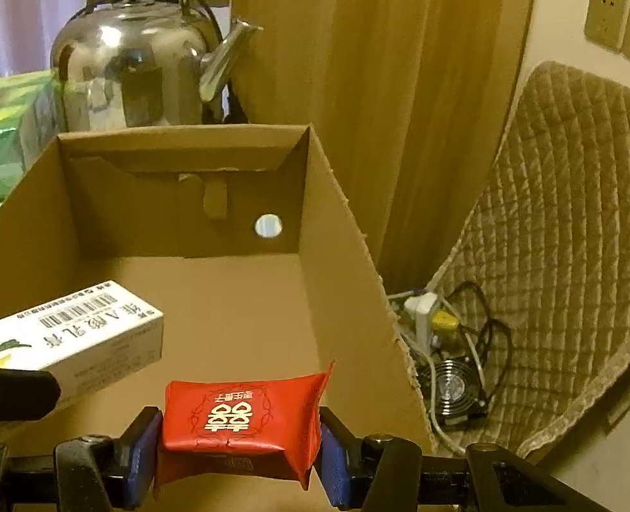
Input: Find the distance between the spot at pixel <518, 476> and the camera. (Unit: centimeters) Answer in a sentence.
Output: The distance between the lens and the spot at pixel <518, 476> is 7.8 centimeters.
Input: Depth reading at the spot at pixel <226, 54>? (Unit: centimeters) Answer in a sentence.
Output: The camera sees the spot at pixel <226, 54> at a depth of 51.2 centimeters.
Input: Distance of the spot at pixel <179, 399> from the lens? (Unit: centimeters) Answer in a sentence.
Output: The depth of the spot at pixel <179, 399> is 13.5 centimeters.
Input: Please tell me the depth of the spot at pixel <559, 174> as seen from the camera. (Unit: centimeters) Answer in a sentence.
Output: The camera is separated from the spot at pixel <559, 174> by 63.8 centimeters.
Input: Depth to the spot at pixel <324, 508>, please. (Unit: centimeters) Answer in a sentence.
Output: Along the camera's viewing axis, the spot at pixel <324, 508> is 26.2 centimeters out.
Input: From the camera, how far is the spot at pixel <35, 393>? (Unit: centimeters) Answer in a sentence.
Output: The camera depth at the spot at pixel <35, 393> is 13.3 centimeters.
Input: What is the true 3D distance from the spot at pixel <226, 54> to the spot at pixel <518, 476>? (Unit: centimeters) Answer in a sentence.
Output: Measured point to point, the spot at pixel <226, 54> and the spot at pixel <518, 476> are 53.0 centimeters apart.
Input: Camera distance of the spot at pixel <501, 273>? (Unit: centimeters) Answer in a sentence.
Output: From the lens, the spot at pixel <501, 273> is about 75.4 centimeters away.
